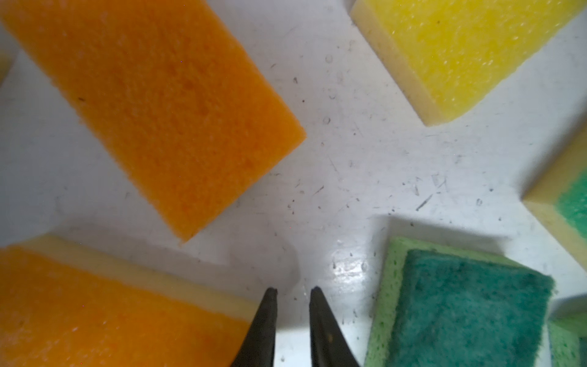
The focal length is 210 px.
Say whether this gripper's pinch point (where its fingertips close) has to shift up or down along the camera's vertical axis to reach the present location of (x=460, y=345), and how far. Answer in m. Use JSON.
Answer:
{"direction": "down", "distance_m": 0.021}

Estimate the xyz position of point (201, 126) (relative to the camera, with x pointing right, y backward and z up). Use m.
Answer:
(-0.038, -0.086, 0.020)

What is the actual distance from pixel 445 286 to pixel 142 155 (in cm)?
14.1

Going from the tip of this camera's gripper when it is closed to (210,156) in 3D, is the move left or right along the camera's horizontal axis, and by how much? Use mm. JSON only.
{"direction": "left", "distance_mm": 34}

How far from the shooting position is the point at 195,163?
87 mm

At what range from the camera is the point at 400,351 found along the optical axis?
92 mm

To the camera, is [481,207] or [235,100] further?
[481,207]

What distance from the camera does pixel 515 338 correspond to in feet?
0.315

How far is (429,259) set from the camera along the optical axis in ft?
0.291

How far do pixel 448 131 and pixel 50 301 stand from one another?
0.202 meters

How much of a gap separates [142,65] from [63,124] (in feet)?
0.186

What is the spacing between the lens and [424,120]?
4.11 inches

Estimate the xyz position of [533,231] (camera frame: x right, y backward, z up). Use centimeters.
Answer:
(13.4, -11.5, -2.8)

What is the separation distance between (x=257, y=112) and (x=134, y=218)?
0.265ft

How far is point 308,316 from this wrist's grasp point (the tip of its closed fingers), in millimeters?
27

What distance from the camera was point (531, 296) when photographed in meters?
0.095

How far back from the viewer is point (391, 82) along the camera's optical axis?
0.106m

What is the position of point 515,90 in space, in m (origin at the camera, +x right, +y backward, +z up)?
(0.120, -0.110, 0.044)

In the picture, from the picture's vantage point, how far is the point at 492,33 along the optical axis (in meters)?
0.089

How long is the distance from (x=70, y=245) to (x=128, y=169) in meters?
0.056

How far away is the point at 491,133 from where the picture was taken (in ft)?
0.363

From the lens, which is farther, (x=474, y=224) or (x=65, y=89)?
(x=474, y=224)

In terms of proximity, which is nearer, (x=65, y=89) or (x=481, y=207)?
(x=65, y=89)

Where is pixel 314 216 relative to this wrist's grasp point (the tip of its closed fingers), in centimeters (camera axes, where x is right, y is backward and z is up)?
(1.2, -1.5, 3.2)

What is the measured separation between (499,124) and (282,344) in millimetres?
161
